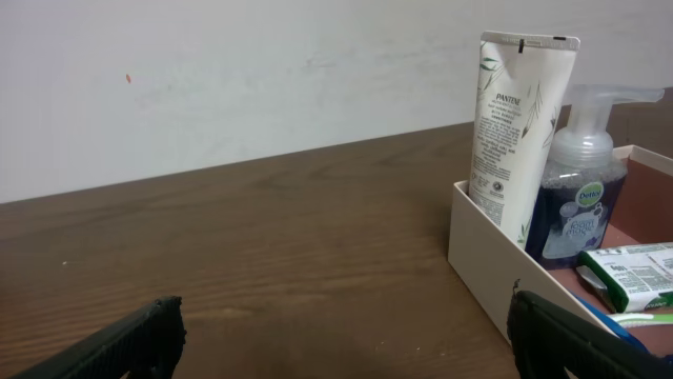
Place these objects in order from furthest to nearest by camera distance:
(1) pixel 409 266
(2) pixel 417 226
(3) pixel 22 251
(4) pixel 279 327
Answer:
(3) pixel 22 251
(2) pixel 417 226
(1) pixel 409 266
(4) pixel 279 327

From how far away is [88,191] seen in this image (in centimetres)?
57.6

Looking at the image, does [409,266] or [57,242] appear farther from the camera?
[57,242]

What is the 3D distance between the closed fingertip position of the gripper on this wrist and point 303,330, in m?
0.220

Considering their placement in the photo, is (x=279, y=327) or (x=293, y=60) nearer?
(x=279, y=327)

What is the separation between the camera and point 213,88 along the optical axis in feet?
1.775

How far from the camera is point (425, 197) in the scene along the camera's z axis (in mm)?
452

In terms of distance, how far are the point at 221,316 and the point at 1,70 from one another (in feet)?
1.623

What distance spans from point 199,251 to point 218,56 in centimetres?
30.0

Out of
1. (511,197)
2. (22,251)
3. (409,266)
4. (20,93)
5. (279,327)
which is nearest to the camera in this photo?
(511,197)

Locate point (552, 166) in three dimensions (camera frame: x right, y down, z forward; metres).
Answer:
(0.173, -0.019, 0.275)

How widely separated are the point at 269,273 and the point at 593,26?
69.5 cm

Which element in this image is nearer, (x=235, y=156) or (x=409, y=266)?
(x=409, y=266)

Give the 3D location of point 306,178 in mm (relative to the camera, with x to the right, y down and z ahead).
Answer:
(-50, -19, 529)

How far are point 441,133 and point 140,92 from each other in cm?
50.7

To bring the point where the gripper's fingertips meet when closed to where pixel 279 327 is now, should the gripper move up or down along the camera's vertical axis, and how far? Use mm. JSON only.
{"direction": "down", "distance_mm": 87}

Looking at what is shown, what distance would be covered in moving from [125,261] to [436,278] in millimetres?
355

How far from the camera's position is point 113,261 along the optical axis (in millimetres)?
405

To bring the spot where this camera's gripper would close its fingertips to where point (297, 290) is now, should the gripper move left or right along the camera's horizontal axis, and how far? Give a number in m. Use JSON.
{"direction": "left", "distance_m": 0.040}

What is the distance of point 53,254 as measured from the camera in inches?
16.95

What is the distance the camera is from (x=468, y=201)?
277 mm

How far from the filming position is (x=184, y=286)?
355mm

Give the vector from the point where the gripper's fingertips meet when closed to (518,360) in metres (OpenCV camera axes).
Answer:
(0.044, 0.007, -0.014)

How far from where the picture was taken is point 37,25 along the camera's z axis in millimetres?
463

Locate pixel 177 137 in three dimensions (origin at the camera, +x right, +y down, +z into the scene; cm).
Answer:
(-27.1, -8.9, 56.8)

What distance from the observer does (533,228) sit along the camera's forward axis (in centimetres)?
29.7

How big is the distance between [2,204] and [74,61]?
11.30 inches
